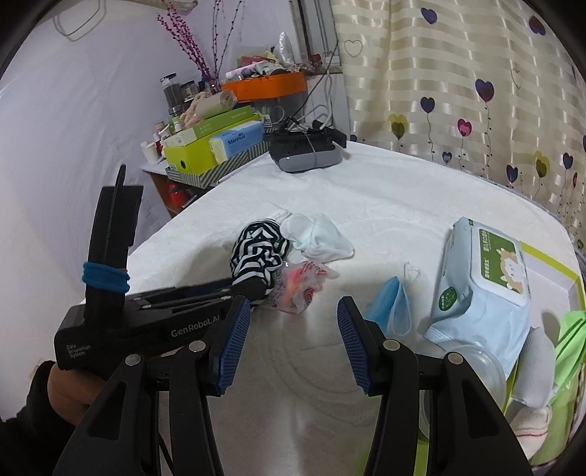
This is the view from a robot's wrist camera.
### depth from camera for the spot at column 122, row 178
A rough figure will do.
I'd estimate 10 cm.

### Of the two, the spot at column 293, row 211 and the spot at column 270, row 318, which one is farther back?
The spot at column 293, row 211, it's more distant.

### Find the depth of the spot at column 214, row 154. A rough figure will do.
It's 53 cm away.

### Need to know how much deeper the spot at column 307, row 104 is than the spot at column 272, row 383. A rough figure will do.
Approximately 55 cm.

